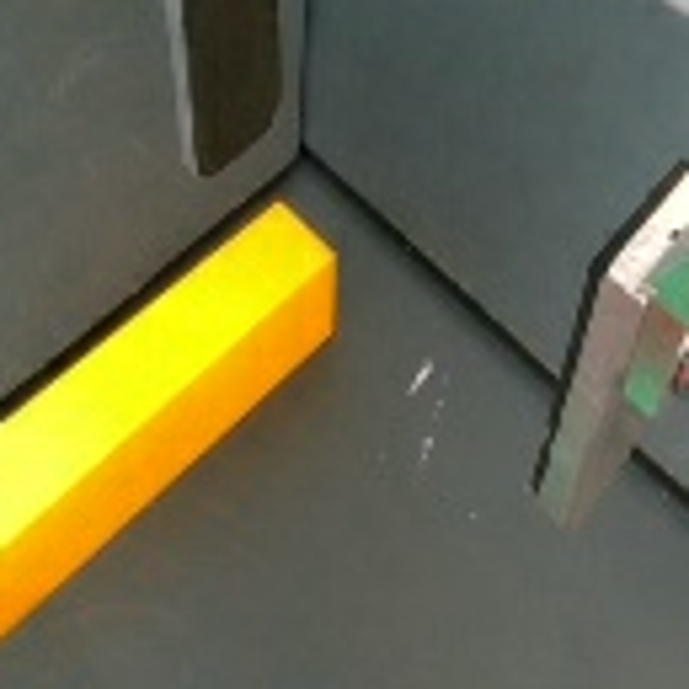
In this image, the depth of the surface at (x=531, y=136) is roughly 14 inches.
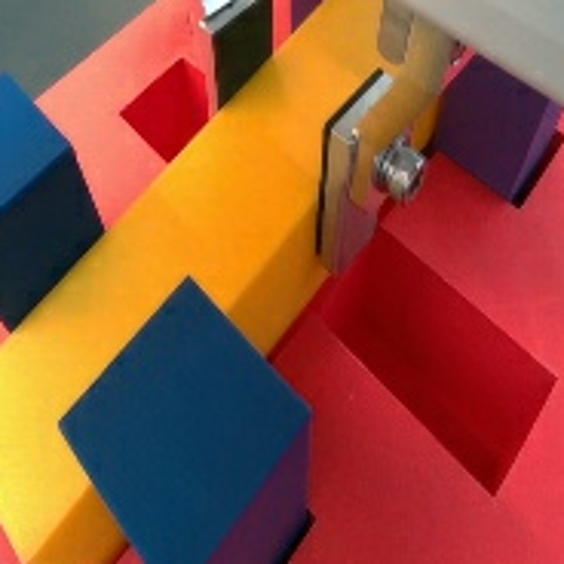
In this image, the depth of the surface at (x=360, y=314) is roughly 8 inches.
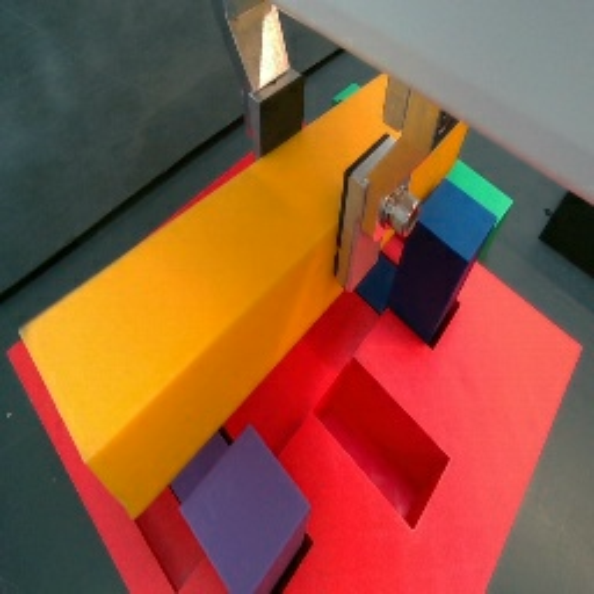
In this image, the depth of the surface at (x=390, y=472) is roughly 9 inches.
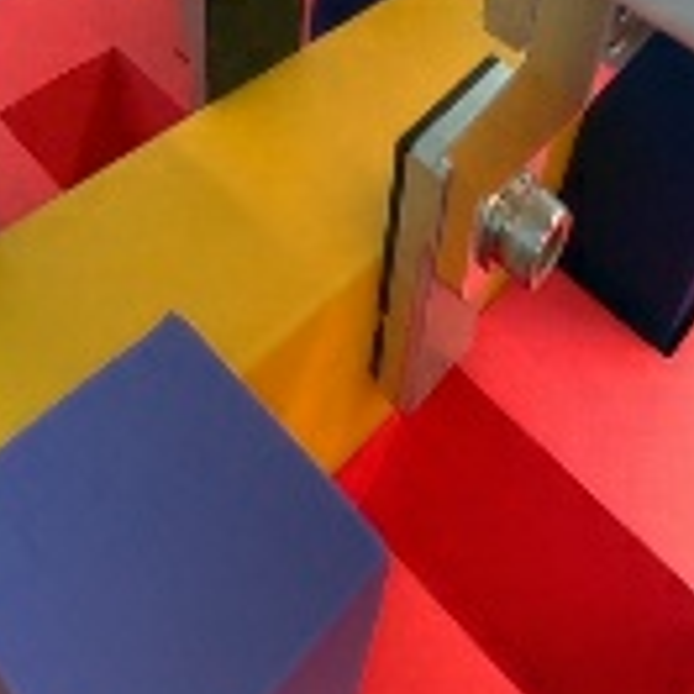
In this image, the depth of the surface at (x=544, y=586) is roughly 7 inches.
